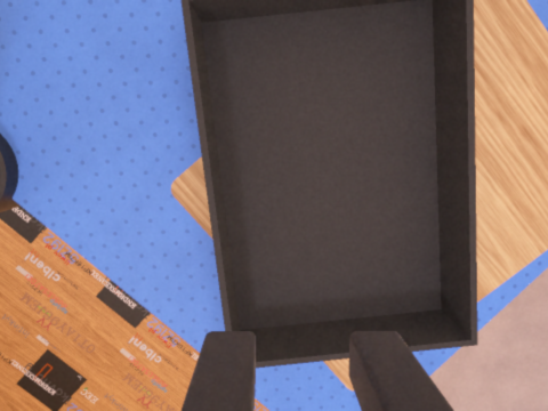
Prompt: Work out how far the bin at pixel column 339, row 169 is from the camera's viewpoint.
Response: 363 millimeters

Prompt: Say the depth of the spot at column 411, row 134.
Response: 358 millimeters

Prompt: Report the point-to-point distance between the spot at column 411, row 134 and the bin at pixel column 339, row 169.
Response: 70 millimeters

